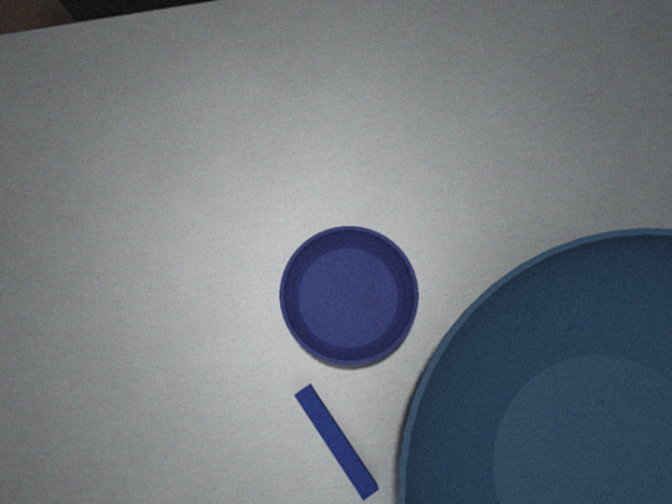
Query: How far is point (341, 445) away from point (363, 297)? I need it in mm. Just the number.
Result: 82
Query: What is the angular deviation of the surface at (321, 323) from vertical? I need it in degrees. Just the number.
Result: 90
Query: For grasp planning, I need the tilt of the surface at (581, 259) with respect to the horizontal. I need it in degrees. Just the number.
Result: 63
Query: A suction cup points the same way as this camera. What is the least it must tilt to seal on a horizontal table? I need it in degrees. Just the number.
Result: 9
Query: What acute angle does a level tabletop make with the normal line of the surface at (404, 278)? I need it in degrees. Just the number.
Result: 20
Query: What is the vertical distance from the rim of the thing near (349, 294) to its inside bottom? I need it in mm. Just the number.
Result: 20
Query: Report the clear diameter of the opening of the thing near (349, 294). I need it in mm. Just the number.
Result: 70
